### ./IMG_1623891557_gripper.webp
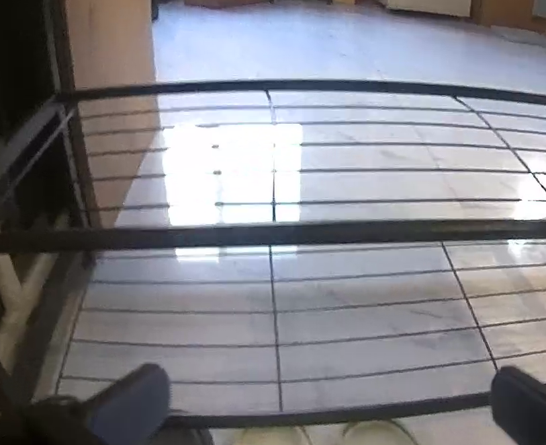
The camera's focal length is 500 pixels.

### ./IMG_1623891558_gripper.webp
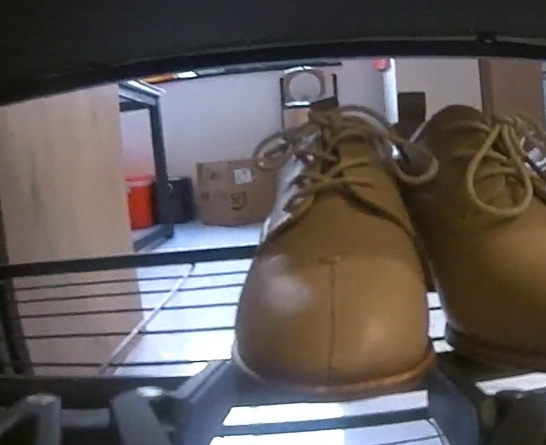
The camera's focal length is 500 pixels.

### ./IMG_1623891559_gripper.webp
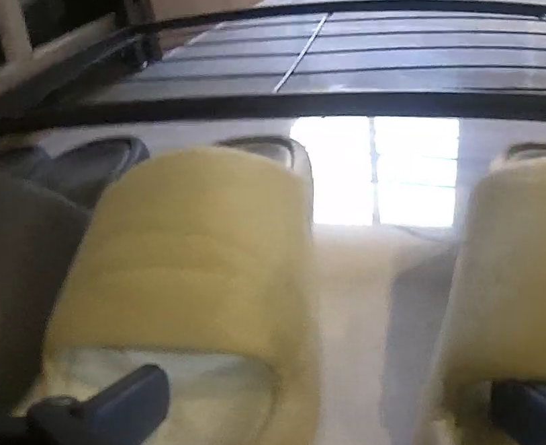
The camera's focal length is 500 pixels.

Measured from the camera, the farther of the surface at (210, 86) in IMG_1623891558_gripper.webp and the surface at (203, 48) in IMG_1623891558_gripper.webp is the surface at (210, 86) in IMG_1623891558_gripper.webp.
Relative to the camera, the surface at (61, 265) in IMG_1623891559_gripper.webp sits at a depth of 216 millimeters.
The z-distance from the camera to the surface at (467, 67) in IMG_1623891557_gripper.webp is 1725 millimeters.
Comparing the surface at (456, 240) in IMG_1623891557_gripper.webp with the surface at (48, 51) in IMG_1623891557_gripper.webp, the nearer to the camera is the surface at (456, 240) in IMG_1623891557_gripper.webp.
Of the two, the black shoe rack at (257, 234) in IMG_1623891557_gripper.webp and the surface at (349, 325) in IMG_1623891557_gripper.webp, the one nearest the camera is the black shoe rack at (257, 234) in IMG_1623891557_gripper.webp.
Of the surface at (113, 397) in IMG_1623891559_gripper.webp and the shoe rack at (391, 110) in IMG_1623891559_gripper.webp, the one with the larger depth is the shoe rack at (391, 110) in IMG_1623891559_gripper.webp.
